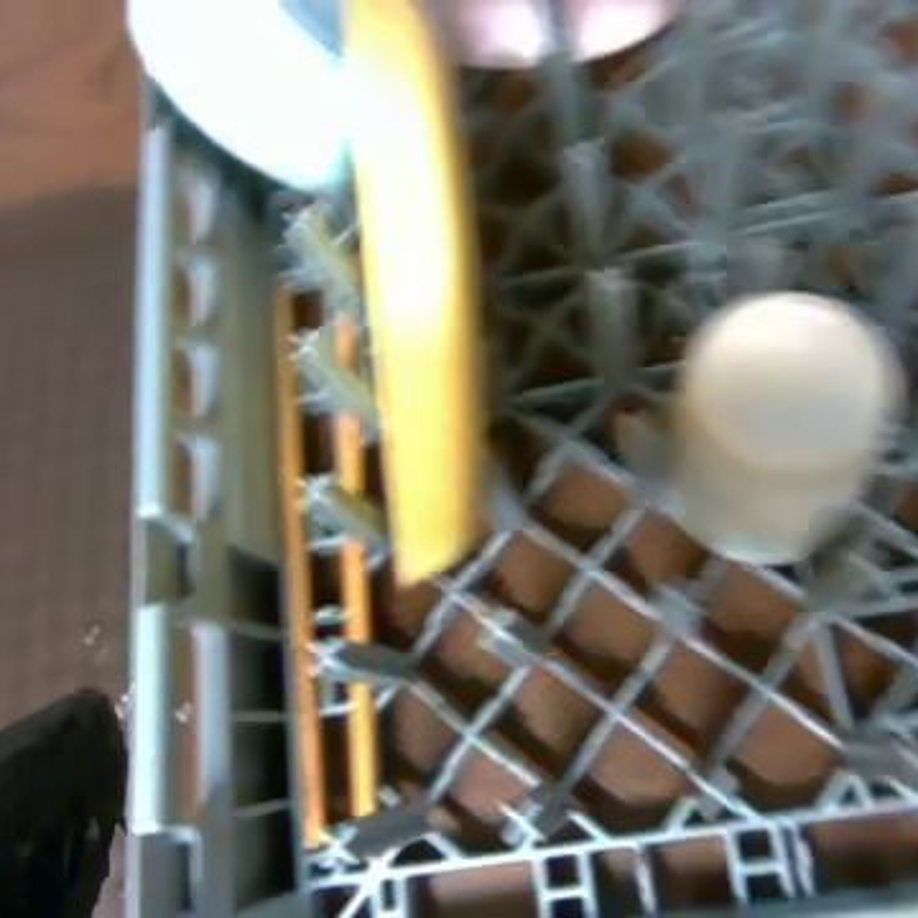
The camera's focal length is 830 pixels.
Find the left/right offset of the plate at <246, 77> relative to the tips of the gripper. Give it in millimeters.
left by 100 millimeters
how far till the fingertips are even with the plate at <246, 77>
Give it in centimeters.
about 25.9 centimeters
